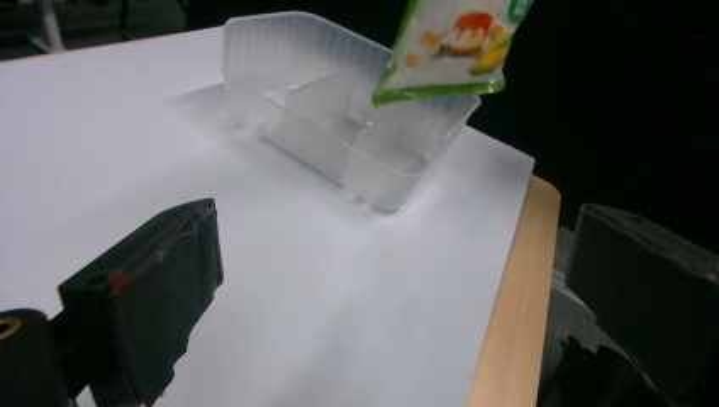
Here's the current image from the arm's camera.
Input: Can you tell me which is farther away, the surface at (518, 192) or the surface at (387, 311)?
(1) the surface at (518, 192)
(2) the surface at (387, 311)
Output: (1) the surface at (518, 192)
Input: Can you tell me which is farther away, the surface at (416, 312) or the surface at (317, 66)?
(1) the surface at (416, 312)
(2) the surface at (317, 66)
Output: (2) the surface at (317, 66)
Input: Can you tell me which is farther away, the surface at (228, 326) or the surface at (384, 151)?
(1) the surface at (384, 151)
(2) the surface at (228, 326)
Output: (1) the surface at (384, 151)
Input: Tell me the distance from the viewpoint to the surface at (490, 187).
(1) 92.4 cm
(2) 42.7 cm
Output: (2) 42.7 cm
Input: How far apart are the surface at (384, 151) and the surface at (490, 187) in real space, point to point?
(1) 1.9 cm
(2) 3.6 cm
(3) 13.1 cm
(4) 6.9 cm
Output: (3) 13.1 cm
